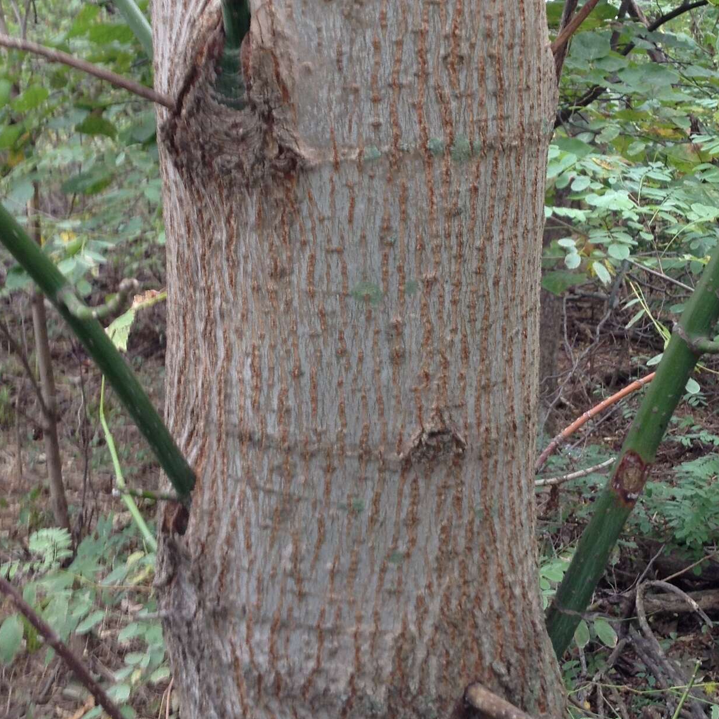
Grasp planning: width of the knot on trunk at <233, 113>? -> about 0.084 meters
What distance separates the knot on trunk at <233, 113> from the camera? -> about 0.475 meters
